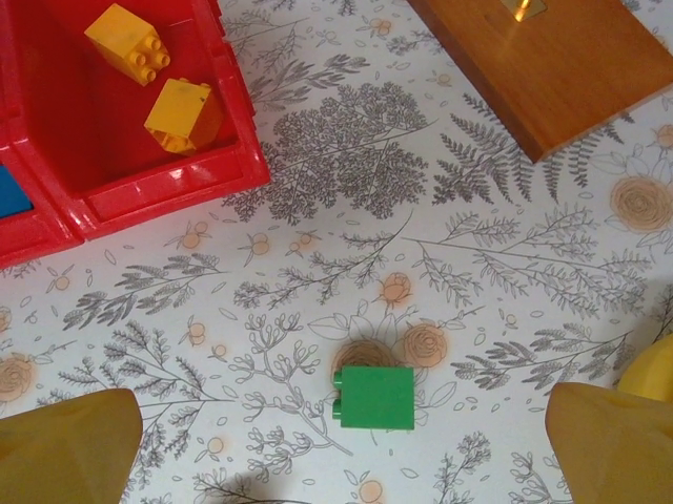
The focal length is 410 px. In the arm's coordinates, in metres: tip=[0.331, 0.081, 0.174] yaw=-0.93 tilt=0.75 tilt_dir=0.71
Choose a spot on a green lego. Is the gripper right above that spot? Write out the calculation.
Green lego: pixel (374, 397)
Where the gripper would land: (358, 393)
Error right in the image ~ 0.009 m
Error up in the image ~ -0.003 m
Image right, in the arm's axes = (cos(yaw), sin(yaw)) = (cos(-0.93), sin(-0.93)) = (0.598, -0.802)
Image up, in the arm's axes = (-sin(yaw), cos(yaw)) = (0.802, 0.598)
Move = error right * image right + error up * image up = 0.009 * (0.598, -0.802) + (-0.003) * (0.802, 0.598) = (0.003, -0.009) m
Goal = tip + move = (0.331, 0.081) + (0.003, -0.009) = (0.334, 0.072) m
Length of the move = sqrt(0.003**2 + (-0.009)**2) = 0.009 m
Lined up (within 0.02 m)? 0.009 < 0.02, so yes
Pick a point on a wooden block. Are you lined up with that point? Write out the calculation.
Wooden block: pixel (547, 63)
Where the gripper would land: (358, 393)
Error right in the image ~ 0.138 m
Error up in the image ~ 0.214 m
Image right, in the arm's axes = (cos(yaw), sin(yaw)) = (cos(-0.93), sin(-0.93)) = (0.598, -0.802)
Image up, in the arm's axes = (-sin(yaw), cos(yaw)) = (0.802, 0.598)
Move = error right * image right + error up * image up = 0.138 * (0.598, -0.802) + 0.214 * (0.802, 0.598) = (0.254, 0.017) m
Goal = tip + move = (0.331, 0.081) + (0.254, 0.017) = (0.585, 0.098) m
Length of the move = sqrt(0.254**2 + 0.017**2) = 0.255 m
Lined up (within 0.02 m)? 0.255 >= 0.02, so no
